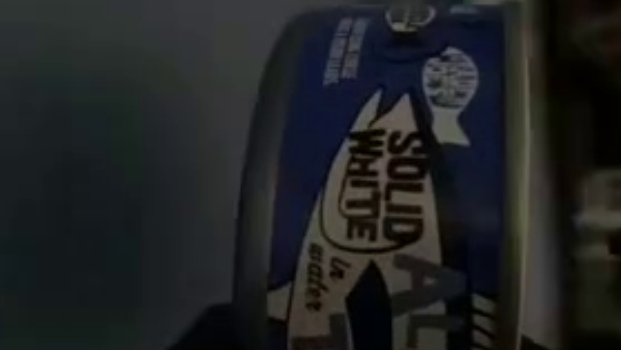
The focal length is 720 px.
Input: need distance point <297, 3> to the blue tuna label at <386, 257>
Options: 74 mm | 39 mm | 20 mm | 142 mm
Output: 142 mm
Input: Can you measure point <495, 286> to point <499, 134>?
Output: 17 mm
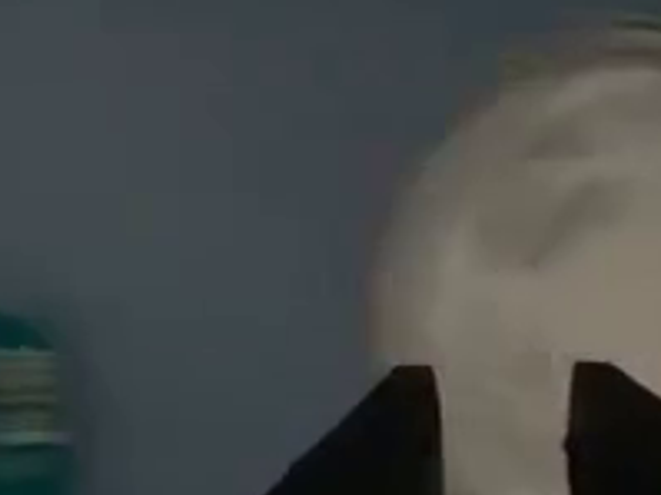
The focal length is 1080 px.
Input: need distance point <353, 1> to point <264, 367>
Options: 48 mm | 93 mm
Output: 93 mm
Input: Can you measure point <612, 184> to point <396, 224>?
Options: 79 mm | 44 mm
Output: 79 mm
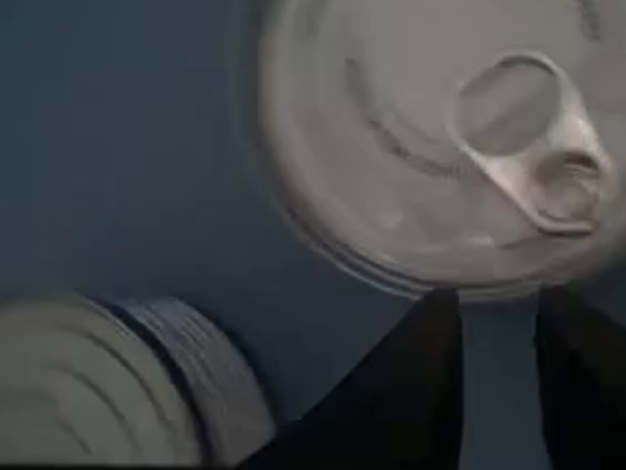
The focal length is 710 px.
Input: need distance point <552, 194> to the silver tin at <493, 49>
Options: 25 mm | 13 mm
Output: 25 mm
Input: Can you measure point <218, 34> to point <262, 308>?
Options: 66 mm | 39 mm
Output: 66 mm
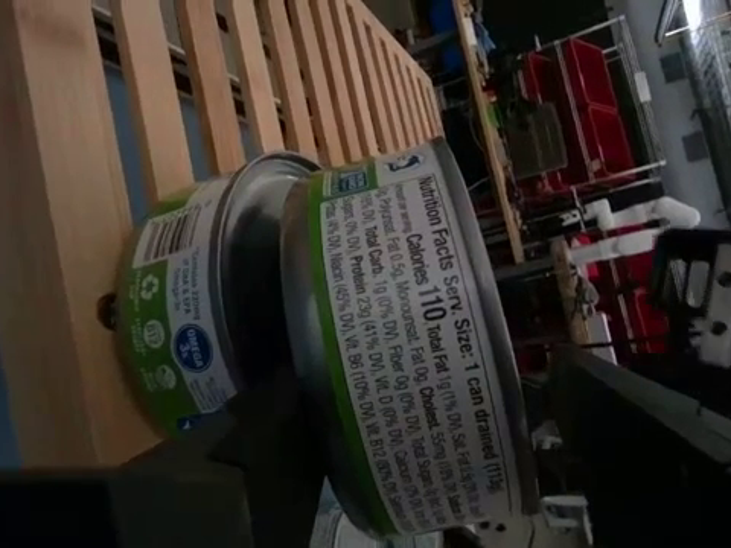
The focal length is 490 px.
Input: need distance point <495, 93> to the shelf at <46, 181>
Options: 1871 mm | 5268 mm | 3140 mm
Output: 3140 mm
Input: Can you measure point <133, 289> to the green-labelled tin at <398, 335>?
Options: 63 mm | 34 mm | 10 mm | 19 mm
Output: 63 mm
